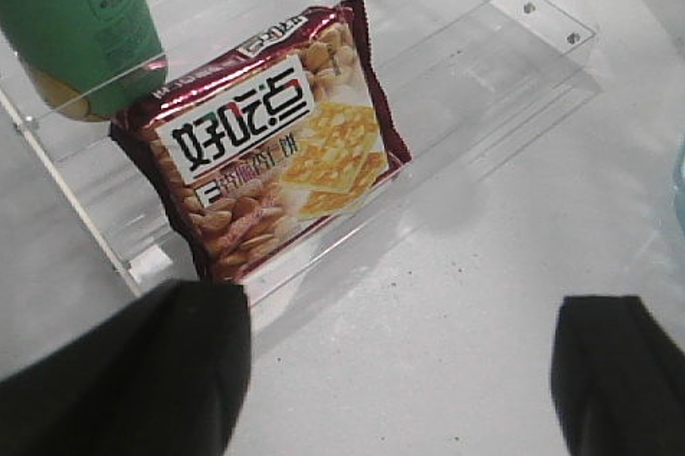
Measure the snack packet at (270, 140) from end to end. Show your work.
Actual span ≈ 13.4 cm
Opposite edges: (164, 205), (374, 77)
Span in pixels = sqrt((374 - 164)^2 + (205 - 77)^2) = 246 px
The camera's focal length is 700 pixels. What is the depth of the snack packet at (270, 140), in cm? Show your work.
Distance = focal length * actual span / span in pixels = 700 * 13.4 / 246 = 38.1 cm
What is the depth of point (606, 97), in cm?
51.0
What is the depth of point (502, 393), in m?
0.381
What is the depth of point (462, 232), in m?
0.442
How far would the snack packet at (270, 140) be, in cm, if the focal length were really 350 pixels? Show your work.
Distance = focal length * actual span / span in pixels = 350 * 13.4 / 246 = 19.1 cm
